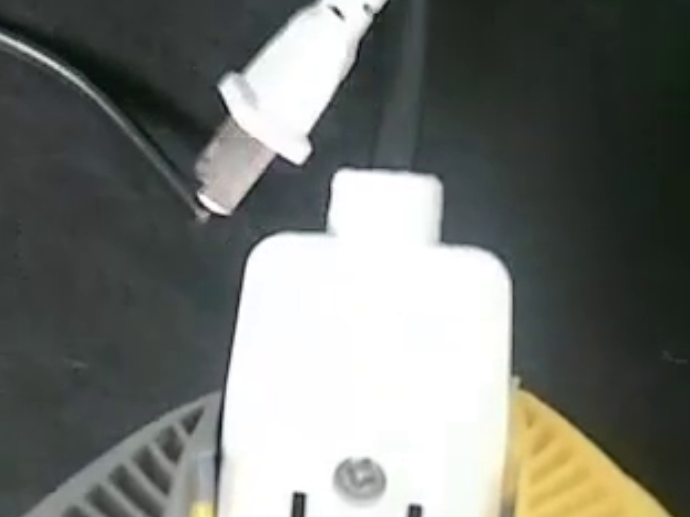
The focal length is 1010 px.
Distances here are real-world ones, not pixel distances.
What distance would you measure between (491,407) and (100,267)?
10.5 centimetres

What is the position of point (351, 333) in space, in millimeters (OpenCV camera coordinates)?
(1, 9, 117)

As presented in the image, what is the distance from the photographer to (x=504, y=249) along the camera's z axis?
0.646 ft

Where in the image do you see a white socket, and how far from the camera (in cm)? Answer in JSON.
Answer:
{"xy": [356, 500], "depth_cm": 11.6}

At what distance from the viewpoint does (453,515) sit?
0.115 metres

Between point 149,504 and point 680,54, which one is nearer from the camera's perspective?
point 149,504

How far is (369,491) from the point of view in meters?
0.116

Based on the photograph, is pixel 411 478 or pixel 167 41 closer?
pixel 411 478

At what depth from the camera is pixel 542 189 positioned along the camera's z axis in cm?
19.2

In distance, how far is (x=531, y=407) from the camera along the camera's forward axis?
0.413ft

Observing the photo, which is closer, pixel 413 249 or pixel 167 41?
pixel 413 249

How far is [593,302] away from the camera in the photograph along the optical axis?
0.661 ft

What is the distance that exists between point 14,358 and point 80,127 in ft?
0.171

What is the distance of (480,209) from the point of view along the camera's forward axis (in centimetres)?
19.4

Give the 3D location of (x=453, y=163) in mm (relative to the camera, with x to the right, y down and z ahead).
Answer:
(20, -18, 190)

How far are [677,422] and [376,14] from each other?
0.105 metres

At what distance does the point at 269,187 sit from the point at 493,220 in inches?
1.71

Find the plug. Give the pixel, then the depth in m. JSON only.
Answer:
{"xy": [305, 80], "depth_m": 0.168}

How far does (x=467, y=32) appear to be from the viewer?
18.1 centimetres
